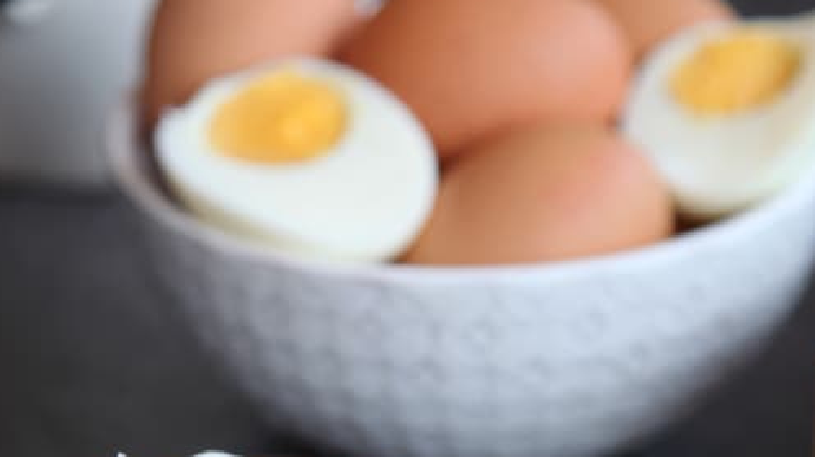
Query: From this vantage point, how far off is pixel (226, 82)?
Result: Looks like 24.8 in.
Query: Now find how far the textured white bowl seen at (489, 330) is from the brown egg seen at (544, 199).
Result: About 1.1 in.
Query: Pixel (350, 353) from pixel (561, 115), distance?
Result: Roughly 2.6 in.
